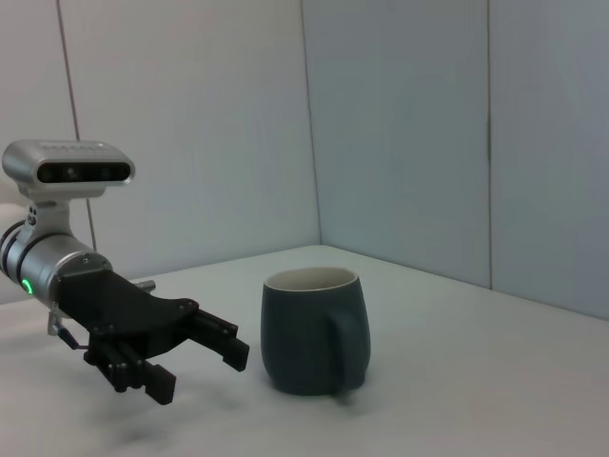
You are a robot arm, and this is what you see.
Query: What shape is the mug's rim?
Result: Round, like a circle.
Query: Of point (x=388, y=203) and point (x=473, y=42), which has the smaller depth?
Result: point (x=473, y=42)
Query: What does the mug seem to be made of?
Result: It seems to be made of ceramic.
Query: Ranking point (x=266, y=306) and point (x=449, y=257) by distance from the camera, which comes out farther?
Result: point (x=449, y=257)
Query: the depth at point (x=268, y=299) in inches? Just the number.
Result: 18.2
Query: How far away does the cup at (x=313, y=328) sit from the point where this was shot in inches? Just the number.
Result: 17.4
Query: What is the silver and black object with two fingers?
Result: It is a robot gripper with a camera mounted on it.
